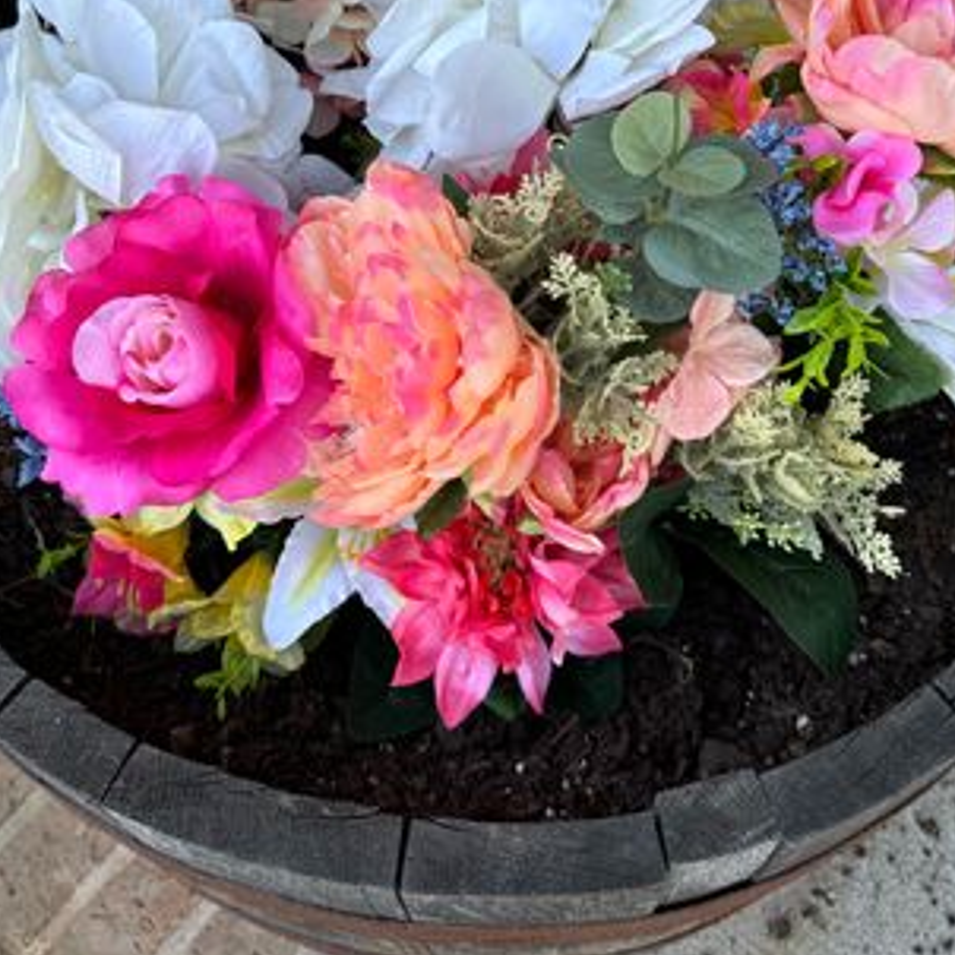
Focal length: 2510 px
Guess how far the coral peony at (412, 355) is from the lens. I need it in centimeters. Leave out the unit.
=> 91.6
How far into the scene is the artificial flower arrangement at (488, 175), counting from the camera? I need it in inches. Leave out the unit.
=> 41.7
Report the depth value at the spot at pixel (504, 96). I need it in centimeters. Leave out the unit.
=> 102.9
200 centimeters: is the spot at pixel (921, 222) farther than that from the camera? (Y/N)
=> N
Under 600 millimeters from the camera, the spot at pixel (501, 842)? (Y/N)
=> N
